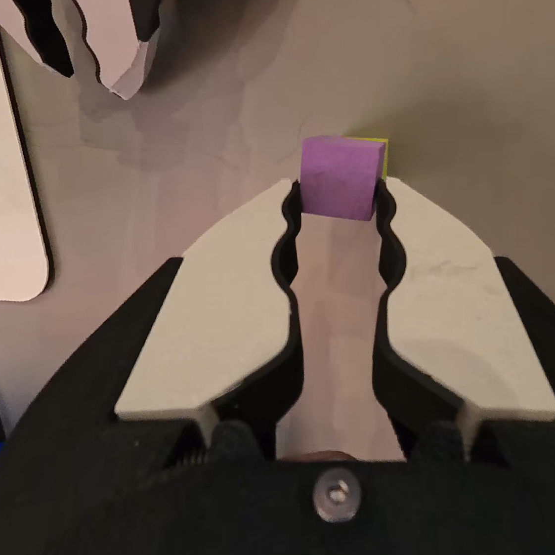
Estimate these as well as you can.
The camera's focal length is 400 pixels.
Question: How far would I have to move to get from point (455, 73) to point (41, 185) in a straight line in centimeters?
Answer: 24.7 cm

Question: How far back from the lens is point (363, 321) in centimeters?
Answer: 22.7 cm

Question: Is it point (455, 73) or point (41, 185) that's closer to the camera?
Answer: point (455, 73)

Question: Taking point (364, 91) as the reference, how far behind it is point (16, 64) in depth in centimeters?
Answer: 5.8 cm

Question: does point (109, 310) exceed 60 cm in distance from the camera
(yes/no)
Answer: no

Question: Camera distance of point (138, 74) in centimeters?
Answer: 18.4 cm

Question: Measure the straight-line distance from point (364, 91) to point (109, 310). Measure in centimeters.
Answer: 21.1 cm

